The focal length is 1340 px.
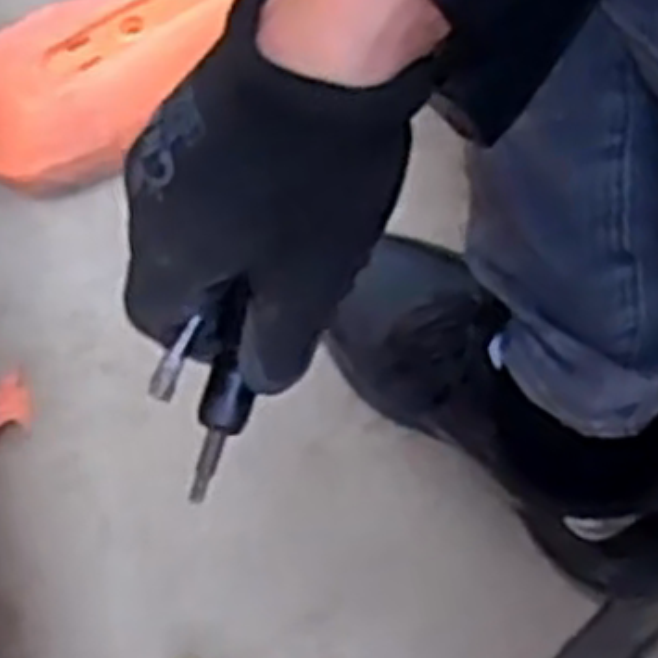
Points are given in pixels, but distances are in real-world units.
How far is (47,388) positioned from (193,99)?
446 mm

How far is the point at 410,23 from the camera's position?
1.209 ft

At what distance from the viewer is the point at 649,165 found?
21.66 inches

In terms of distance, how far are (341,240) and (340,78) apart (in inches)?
1.88

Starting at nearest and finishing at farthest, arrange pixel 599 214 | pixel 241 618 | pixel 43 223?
pixel 599 214, pixel 241 618, pixel 43 223

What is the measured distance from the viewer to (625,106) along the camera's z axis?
523 millimetres

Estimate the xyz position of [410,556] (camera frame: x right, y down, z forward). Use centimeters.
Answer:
(4.8, 13.3, 78.0)

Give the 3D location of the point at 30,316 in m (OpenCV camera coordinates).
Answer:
(-0.181, -0.008, 0.819)

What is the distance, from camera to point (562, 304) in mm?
613

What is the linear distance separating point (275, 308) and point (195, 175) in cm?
4.9

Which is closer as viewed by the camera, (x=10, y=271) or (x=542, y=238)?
(x=542, y=238)

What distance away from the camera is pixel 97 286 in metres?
0.830

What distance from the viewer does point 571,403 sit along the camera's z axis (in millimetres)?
636

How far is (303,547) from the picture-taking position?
30.73 inches

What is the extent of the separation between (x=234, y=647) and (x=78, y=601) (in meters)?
0.095

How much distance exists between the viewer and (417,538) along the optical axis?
0.782 meters

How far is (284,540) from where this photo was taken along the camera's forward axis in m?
0.783

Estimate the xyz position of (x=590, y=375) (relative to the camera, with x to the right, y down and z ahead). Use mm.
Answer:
(121, 22, 619)

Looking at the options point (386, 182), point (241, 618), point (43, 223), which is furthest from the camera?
point (43, 223)

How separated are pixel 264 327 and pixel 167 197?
0.169 ft

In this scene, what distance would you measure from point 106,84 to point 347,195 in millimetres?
477

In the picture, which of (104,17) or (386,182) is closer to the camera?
(386,182)

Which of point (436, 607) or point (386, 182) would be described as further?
point (436, 607)
